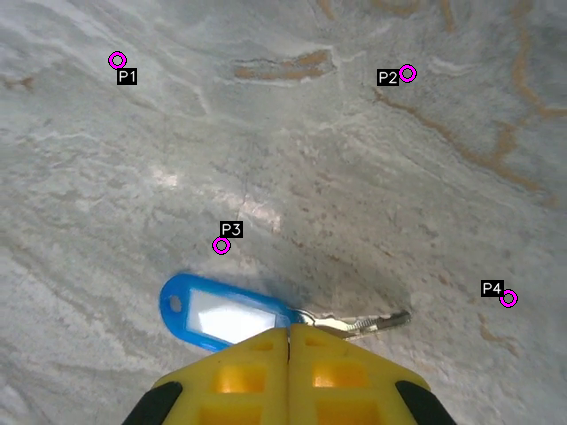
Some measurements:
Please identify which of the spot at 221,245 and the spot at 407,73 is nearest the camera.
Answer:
The closer one is the spot at 407,73.
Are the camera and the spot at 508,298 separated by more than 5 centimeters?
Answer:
Yes.
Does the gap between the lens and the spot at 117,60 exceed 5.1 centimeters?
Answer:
Yes.
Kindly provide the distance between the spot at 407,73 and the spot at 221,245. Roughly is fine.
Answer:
It's about 7 centimeters.
